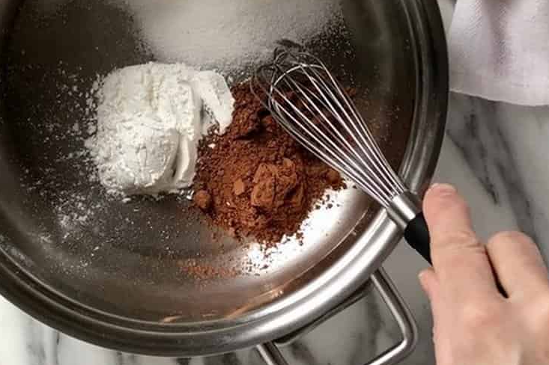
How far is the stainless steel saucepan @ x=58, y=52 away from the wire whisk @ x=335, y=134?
14 cm
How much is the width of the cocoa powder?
7 cm
